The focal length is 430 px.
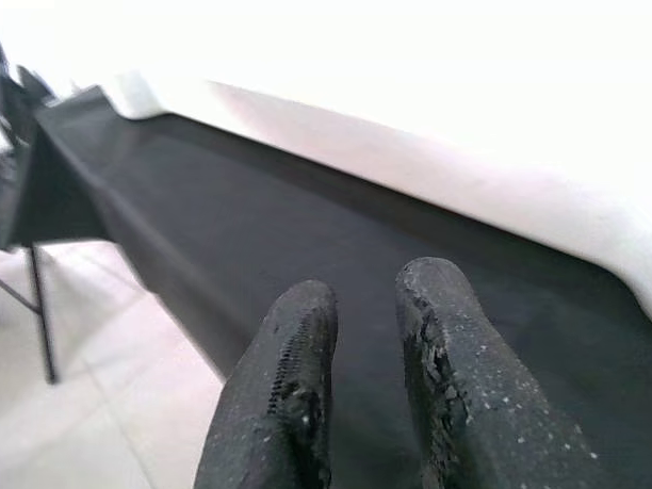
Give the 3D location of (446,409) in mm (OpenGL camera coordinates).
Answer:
(17, -23, -61)

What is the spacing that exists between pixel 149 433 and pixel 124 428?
0.058m

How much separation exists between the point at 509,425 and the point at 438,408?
1.1 cm

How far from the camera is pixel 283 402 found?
6.1 centimetres

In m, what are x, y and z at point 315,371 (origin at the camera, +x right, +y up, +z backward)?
(-0.002, -0.020, -0.068)

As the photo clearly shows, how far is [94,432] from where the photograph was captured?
2.818ft

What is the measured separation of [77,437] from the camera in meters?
0.861

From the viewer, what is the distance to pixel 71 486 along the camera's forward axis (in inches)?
31.81

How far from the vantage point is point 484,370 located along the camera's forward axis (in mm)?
61

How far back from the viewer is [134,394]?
890 millimetres

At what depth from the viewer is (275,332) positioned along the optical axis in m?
0.073

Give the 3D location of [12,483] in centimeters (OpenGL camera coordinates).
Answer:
(-60.0, -45.7, -84.0)

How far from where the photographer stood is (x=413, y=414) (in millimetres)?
78

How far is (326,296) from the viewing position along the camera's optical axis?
88mm

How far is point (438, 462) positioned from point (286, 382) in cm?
2.5
